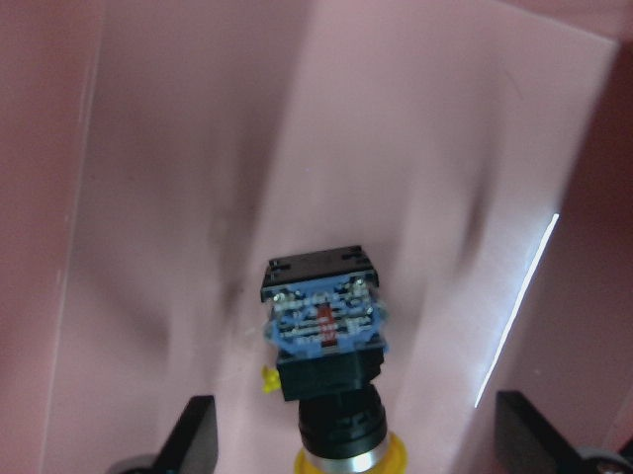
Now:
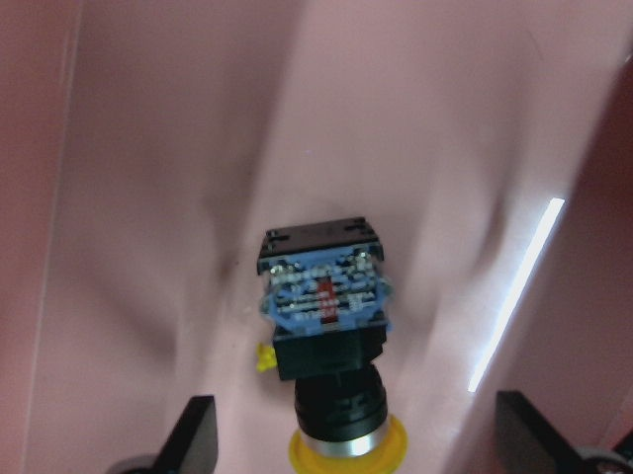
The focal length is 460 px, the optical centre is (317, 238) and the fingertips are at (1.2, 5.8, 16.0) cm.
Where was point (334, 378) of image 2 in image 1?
[335, 398]
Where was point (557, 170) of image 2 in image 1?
[541, 197]
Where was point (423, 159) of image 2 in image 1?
[412, 189]
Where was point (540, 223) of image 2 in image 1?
[530, 248]
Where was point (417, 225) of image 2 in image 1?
[408, 250]
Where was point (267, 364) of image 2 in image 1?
[272, 386]
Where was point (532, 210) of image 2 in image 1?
[519, 235]
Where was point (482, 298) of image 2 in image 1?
[474, 318]
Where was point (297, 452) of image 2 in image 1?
[301, 471]
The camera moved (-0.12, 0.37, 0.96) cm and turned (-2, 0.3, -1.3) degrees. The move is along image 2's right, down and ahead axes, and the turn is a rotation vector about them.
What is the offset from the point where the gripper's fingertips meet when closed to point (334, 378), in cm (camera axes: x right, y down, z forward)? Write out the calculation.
In image 1: (335, 398)
Lens distortion: small
Corrected for the turn = (335, 398) rotated by (2, -0.3, 1.3) degrees = (329, 381)
Parallax in x = 329 - 334 = -5 px, too small to triangulate
Depth ~ 13.1 cm
Right of the camera = (x - centre x) * depth / focal length = (334 - 317) * 13.1 / 460 = 0.5 cm
Down from the camera = (y - centre y) * depth / focal length = (378 - 238) * 13.1 / 460 = 4.0 cm
Offset = (right, down, depth) - fingertips = (0.5, 4.0, 13.1) - (1.2, 5.8, 16.0) = (-0.7, -1.8, -2.9) cm
If I closed now, would that point be between the fingertips? no
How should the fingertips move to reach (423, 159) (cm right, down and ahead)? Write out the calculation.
In image 1: (412, 189)
Lens distortion: small
Corrected for the turn = (412, 189) rotated by (2, -0.3, 1.3) degrees = (411, 175)
Parallax in y = 175 - 159 = 16 px
Pixels from centre = 175 - 238 = -63 px
Depth = (focal length * move down - pixels from centre * move ahead) / parallax = (460 * 0.37 - (-63) * 0.96) / 16 = (170.2 - (-60.48)) / 16 = 230.68 / 16 = 14.4 cm
Right of the camera = (x - centre x) * depth / focal length = (423 - 317) * 14.4 / 460 = 3.3 cm
Down from the camera = (y - centre y) * depth / focal length = (159 - 238) * 14.4 / 460 = -2.5 cm
Offset = (right, down, depth) - fingertips = (3.3, -2.5, 14.4) - (1.2, 5.8, 16.0) = (2.1, -8.3, -1.6) cm
If I closed now, would that point be between the fingertips? no
